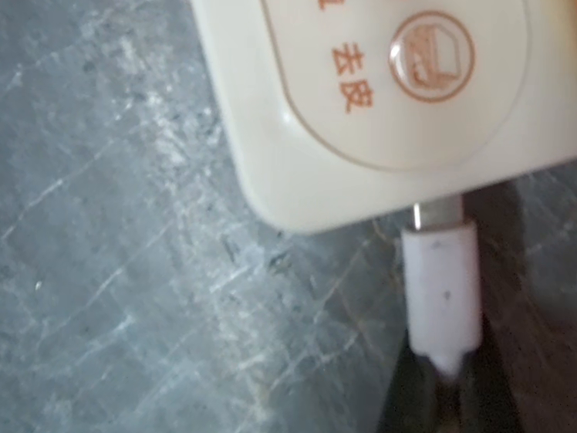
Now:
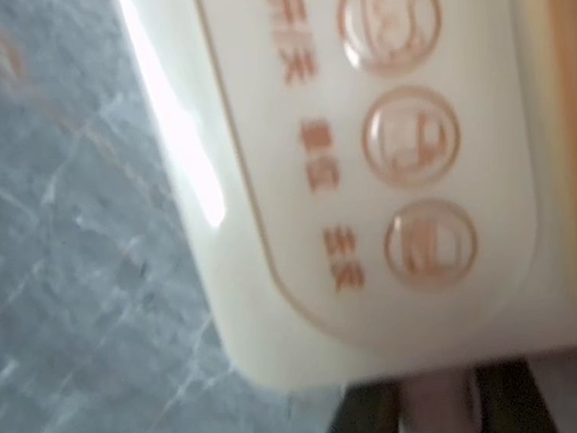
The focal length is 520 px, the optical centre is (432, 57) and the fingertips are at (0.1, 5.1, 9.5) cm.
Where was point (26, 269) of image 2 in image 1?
[171, 215]
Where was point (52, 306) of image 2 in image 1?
[186, 258]
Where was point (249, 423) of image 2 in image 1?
[353, 414]
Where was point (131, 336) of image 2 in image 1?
[253, 301]
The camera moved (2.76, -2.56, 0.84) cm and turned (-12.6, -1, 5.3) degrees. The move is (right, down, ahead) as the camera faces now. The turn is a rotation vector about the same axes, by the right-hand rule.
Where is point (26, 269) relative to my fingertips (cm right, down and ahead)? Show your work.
In image 1: (171, 215)
Lens distortion: small
With the camera's turn undone = (171, 215) rotated by (12.6, 1, -5.3) degrees = (203, 117)
Parallax in x = 203 - 26 = 177 px
Pixels from centre = 203 - 432 = -229 px
Depth = (focal length · move right - pixels from centre · move ahead) / parallax = (520 · 2.76 - (-229) · 0.84) / 177 = (1435.2 - (-192.36)) / 177 = 1627.56 / 177 = 9.2 cm
Right of the camera ≈ -7.2 cm
Down from the camera ≈ 3.5 cm
Offset = (right, down, depth) - fingertips = (-7.2, 3.5, 9.2) - (0.1, 5.1, 9.5) = (-7.3, -1.6, -0.3) cm
Would the fingertips close on that exact spot? no
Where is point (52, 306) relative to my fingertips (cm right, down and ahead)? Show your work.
In image 1: (186, 258)
Lens distortion: small
With the camera's turn undone = (186, 258) rotated by (12.6, 1, -5.3) degrees = (225, 154)
Parallax in x = 225 - 52 = 173 px
Pixels from centre = 225 - 432 = -207 px
Depth = (focal length · move right - pixels from centre · move ahead) / parallax = (520 · 2.76 - (-207) · 0.84) / 173 = (1435.2 - (-173.88)) / 173 = 1609.08 / 173 = 9.3 cm
Right of the camera ≈ -6.8 cm
Down from the camera ≈ 4.2 cm
Offset = (right, down, depth) - fingertips = (-6.8, 4.2, 9.3) - (0.1, 5.1, 9.5) = (-6.9, -0.9, -0.2) cm
Would the fingertips close on that exact spot? no
